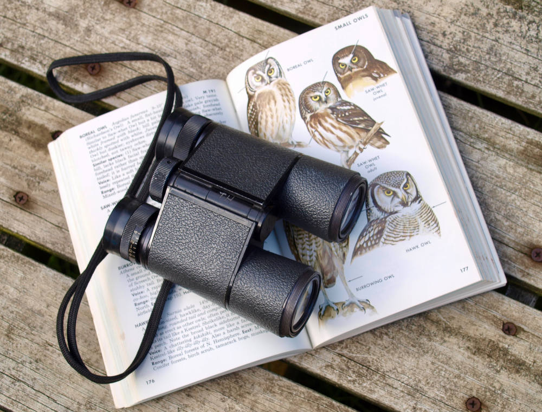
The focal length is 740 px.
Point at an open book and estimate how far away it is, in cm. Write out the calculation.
Location: (318, 118)
Endpoints: (88, 297), (449, 131)
Span in the image = sqrt((449 - 88)**2 + (297 - 131)**2) = 397 px
True span ~ 24.6 cm
Distance from the camera = focal length * true span / span in the image = 740 * 24.6 / 397 = 45.9 cm
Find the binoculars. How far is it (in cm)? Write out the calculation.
Location: (235, 218)
Endpoints: (122, 199), (343, 240)
Span in the image = sqrt((343 - 122)**2 + (240 - 199)**2) = 225 px
True span ~ 12.8 cm
Distance from the camera = focal length * true span / span in the image = 740 * 12.8 / 225 = 42.1 cm
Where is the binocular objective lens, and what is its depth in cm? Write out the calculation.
Location: (350, 212)
Endpoints: (341, 237), (360, 187)
Span in the image = sqrt((360 - 341)**2 + (237 - 187)**2) = 53 px
True span ~ 3.1 cm
Distance from the camera = focal length * true span / span in the image = 740 * 3.1 / 53 = 43.3 cm
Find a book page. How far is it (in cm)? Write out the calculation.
Location: (367, 140)
Endpoints: (308, 34), (408, 308)
Span in the image = sqrt((408 - 308)**2 + (308 - 34)**2) = 292 px
True span ~ 17.9 cm
Distance from the camera = focal length * true span / span in the image = 740 * 17.9 / 292 = 45.4 cm
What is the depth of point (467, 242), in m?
0.44
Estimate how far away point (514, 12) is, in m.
0.49
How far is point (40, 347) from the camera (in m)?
0.47
